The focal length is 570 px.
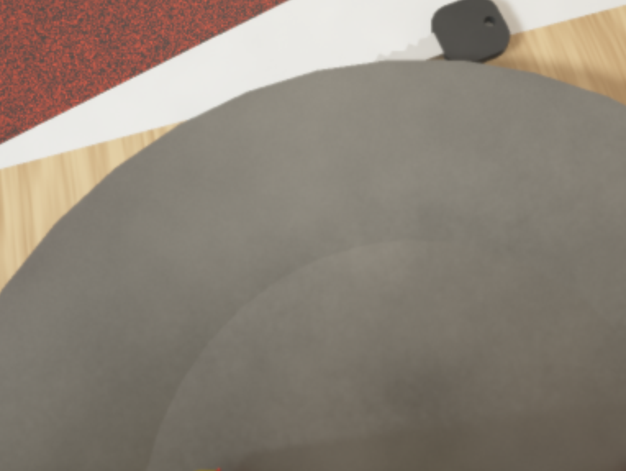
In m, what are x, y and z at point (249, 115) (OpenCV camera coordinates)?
(-0.018, -0.036, 0.174)

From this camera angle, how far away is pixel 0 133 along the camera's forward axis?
121.4 centimetres

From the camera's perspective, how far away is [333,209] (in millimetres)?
170

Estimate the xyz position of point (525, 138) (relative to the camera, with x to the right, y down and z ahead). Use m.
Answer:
(0.062, -0.028, 0.161)

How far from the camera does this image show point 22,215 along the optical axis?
0.194m

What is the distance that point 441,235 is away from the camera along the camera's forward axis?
0.166 m

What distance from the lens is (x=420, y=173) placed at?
0.166 m

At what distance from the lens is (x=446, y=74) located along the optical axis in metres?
0.167

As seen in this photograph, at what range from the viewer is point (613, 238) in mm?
152

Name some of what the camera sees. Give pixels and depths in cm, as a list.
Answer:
- plate (415,365): 15.8 cm
- key (461,33): 18.2 cm

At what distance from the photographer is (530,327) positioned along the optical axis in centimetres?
15.5
